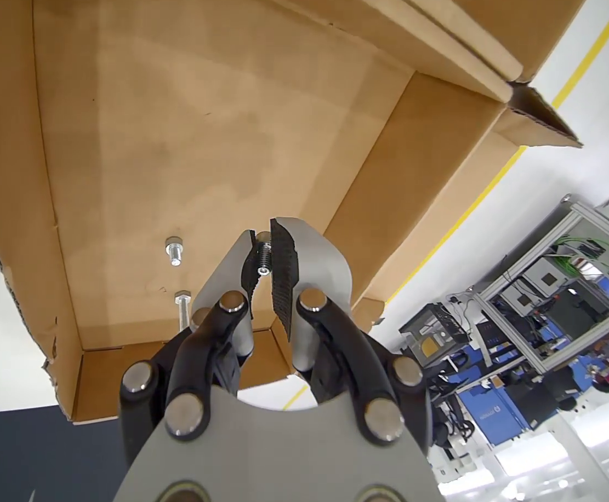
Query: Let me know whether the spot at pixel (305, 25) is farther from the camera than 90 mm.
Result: Yep.
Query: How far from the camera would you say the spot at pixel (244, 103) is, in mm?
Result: Around 144 mm.
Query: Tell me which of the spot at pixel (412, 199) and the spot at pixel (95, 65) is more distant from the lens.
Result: The spot at pixel (412, 199) lies farther out.
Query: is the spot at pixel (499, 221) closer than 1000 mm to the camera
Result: Nope.
